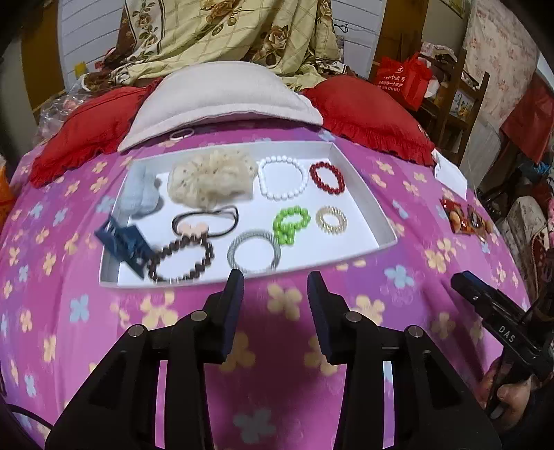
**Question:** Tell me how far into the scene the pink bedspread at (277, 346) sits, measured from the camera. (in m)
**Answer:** ~0.175 m.

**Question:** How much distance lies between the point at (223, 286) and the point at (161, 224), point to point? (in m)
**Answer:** ~0.116 m.

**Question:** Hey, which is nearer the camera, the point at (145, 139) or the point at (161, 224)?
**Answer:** The point at (161, 224).

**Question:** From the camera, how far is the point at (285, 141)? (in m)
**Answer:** ~0.322 m.

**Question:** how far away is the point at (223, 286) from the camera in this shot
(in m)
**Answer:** ~0.203 m.

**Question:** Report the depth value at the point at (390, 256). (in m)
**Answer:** ~0.245 m.

